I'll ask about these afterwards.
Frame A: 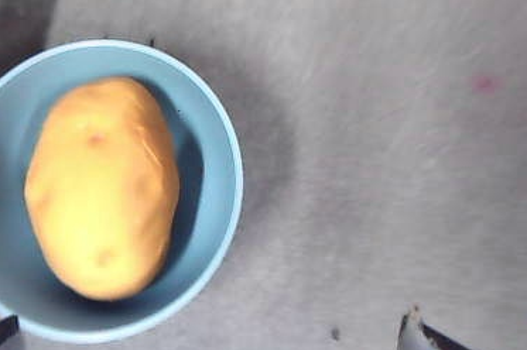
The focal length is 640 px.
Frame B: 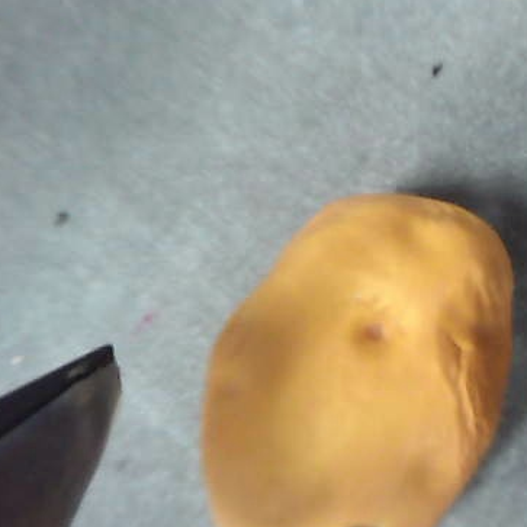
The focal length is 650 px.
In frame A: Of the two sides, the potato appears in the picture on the left.
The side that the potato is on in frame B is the right.
